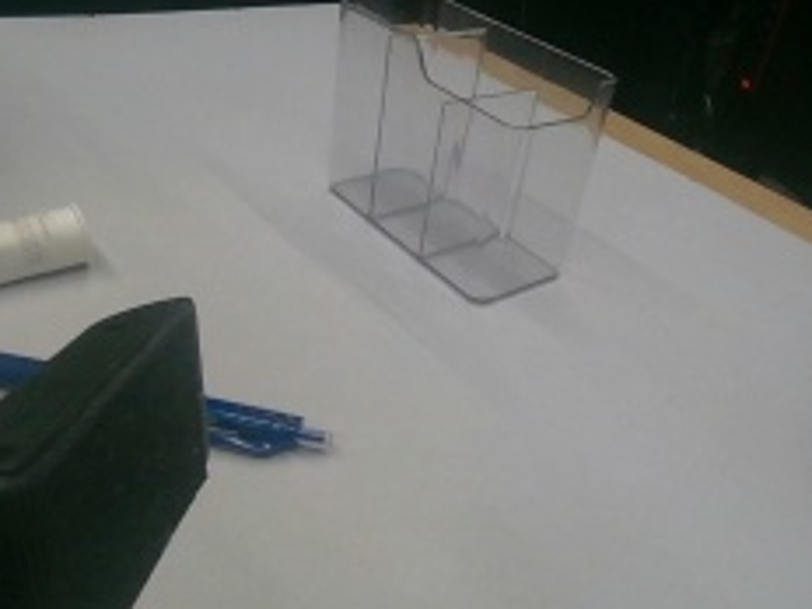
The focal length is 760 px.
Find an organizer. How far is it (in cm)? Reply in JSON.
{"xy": [470, 113], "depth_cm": 30.5}
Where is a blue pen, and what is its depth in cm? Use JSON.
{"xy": [257, 432], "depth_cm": 24.7}
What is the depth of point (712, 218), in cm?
44.9
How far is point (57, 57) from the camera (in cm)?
50.9
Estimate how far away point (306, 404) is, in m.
0.271
